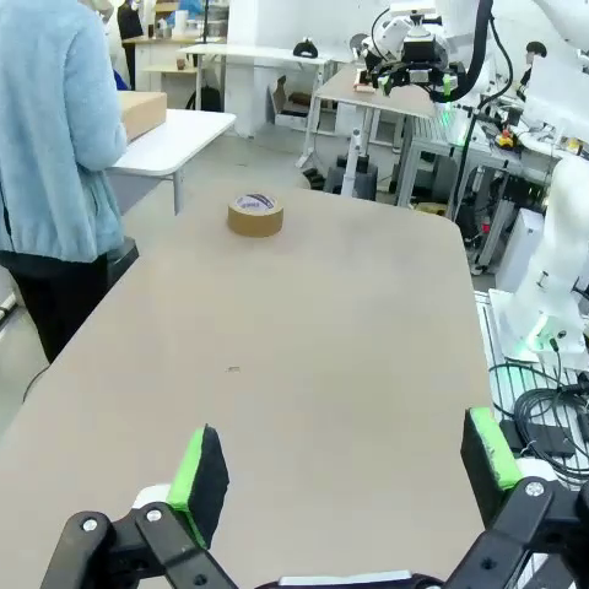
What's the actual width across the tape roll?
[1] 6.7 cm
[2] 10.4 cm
[2] 10.4 cm
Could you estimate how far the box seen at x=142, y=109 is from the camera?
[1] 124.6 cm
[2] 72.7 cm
[1] 124.6 cm
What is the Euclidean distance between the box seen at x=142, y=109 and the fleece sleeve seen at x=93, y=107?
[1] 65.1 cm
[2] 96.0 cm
[1] 65.1 cm
